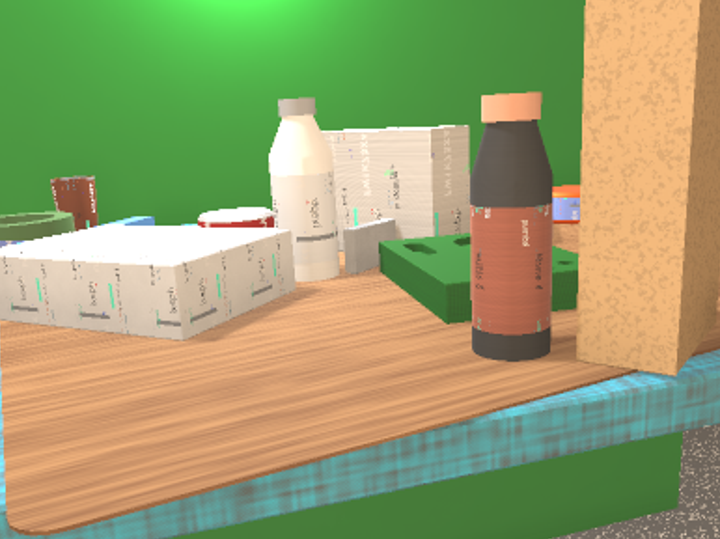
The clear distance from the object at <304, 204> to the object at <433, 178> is 62 mm.
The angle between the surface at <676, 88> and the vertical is 0 deg.
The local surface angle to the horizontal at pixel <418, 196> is 90 deg.
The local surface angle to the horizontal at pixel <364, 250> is 90 deg.
